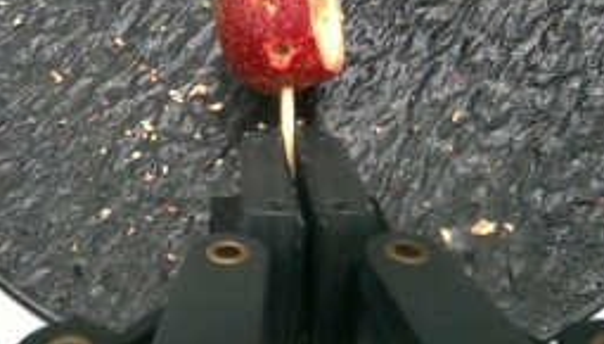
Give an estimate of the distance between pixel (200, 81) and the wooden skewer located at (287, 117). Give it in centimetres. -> 3.5
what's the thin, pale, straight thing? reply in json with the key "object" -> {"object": "wooden stick"}
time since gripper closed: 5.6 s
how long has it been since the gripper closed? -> 5.6 seconds
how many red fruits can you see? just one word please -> one
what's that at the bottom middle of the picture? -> it's a black two-fingered gripper.
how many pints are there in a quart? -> two pints
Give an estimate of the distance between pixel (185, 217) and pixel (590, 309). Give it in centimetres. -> 8.1
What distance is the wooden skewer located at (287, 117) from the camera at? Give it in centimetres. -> 9.7
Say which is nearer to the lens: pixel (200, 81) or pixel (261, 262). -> pixel (261, 262)
